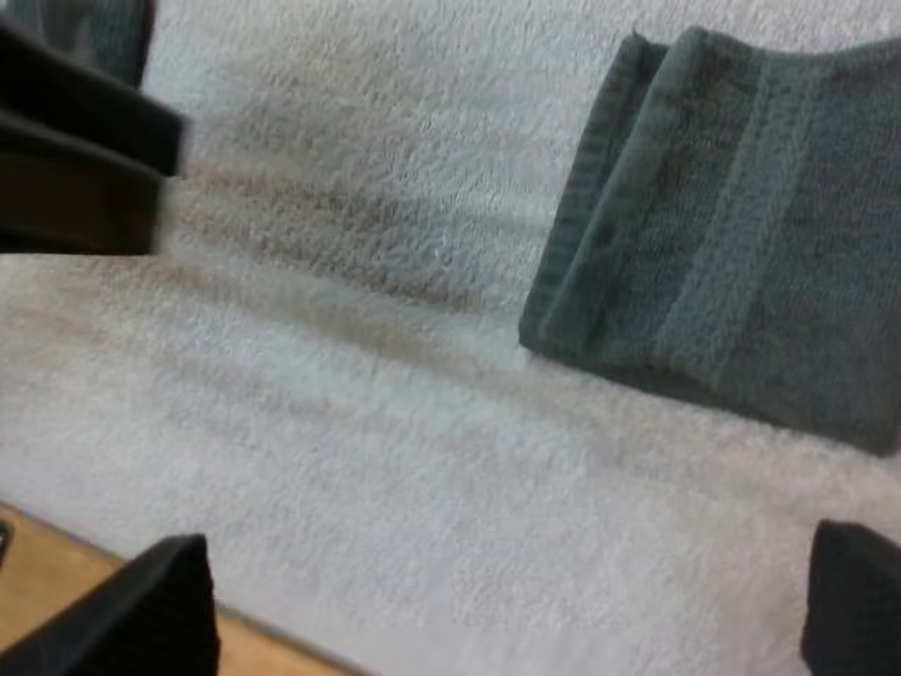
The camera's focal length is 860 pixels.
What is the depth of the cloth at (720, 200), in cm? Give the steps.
Actual span ~ 15.0 cm
Edge pixels: (708, 402), (731, 40)
Span in the image = sqrt((731 - 708)**2 + (402 - 40)**2) = 363 px
Depth = focal length * actual span / span in the image = 860 * 15.0 / 363 = 35.5 cm
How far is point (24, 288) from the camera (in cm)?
55.5
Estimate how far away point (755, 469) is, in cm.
32.3
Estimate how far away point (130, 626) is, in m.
0.08
